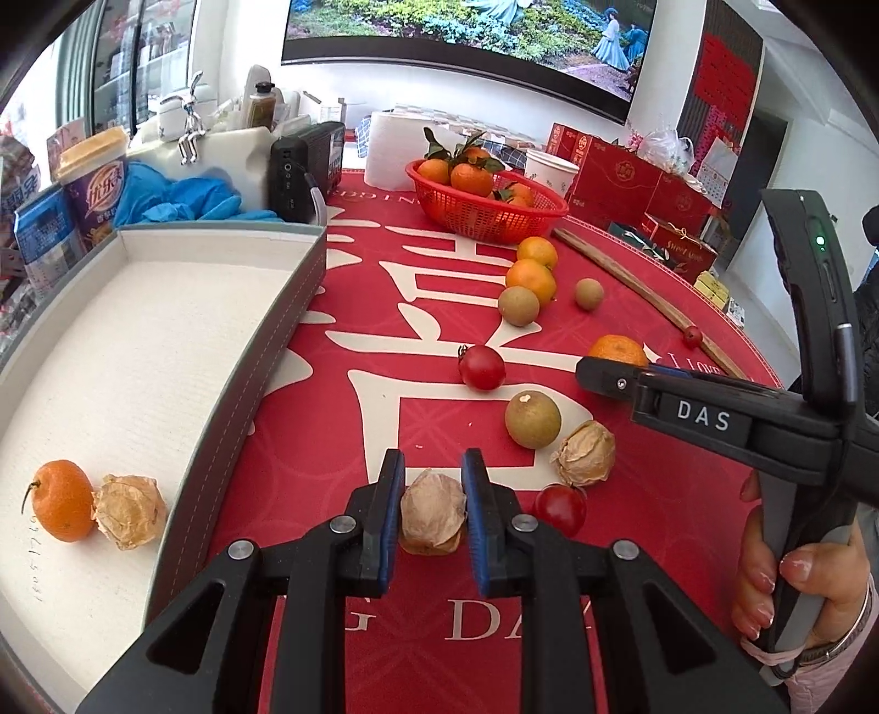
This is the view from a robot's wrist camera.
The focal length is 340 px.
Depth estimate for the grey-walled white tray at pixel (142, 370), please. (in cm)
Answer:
13.6
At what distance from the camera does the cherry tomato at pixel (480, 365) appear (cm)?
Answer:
16.1
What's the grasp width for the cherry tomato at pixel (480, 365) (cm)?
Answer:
2.3
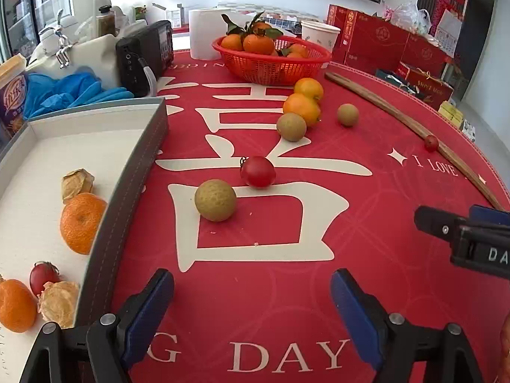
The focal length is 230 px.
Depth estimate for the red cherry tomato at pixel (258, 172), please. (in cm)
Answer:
15.1
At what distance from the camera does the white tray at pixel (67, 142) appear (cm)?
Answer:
18.6
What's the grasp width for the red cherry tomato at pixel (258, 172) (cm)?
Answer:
2.4
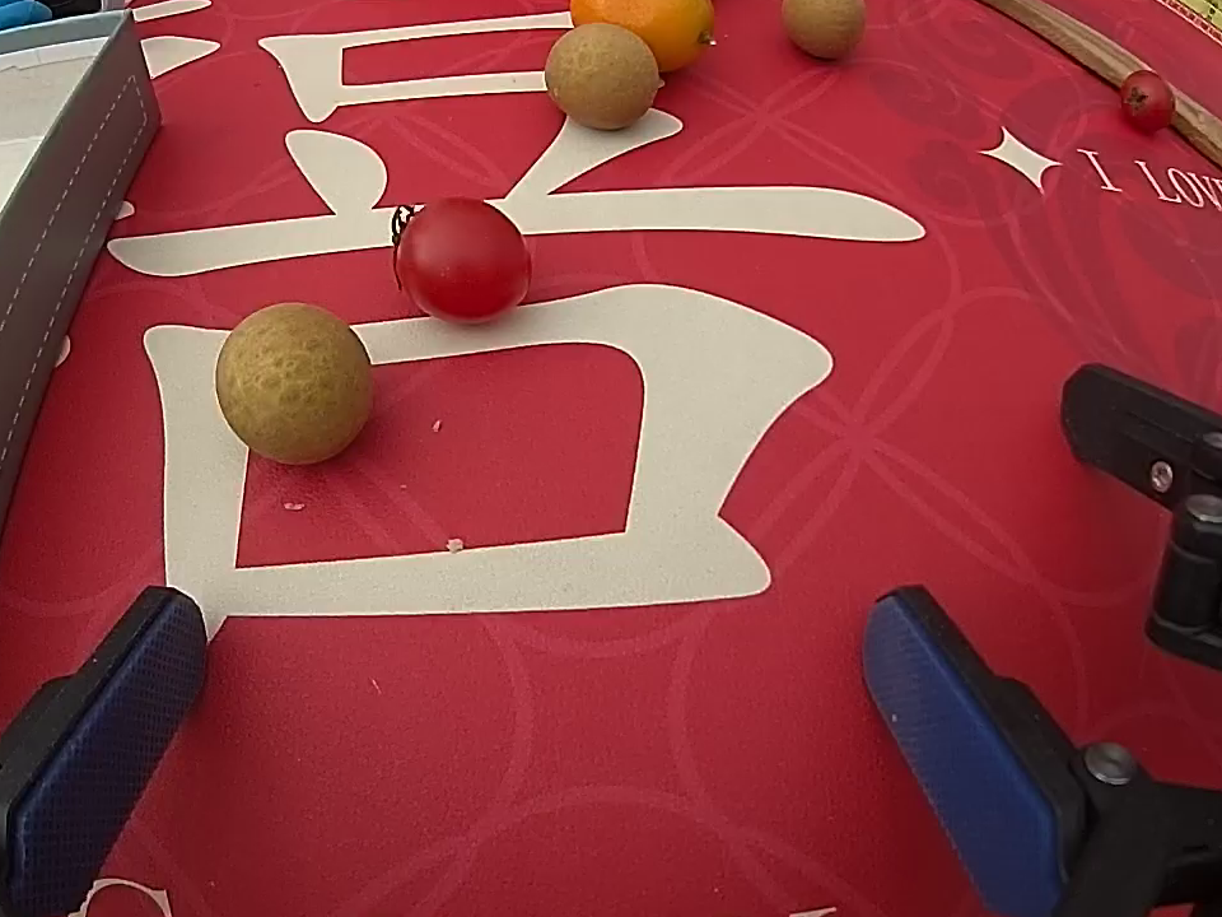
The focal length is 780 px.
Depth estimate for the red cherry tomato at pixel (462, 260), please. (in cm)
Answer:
13.2
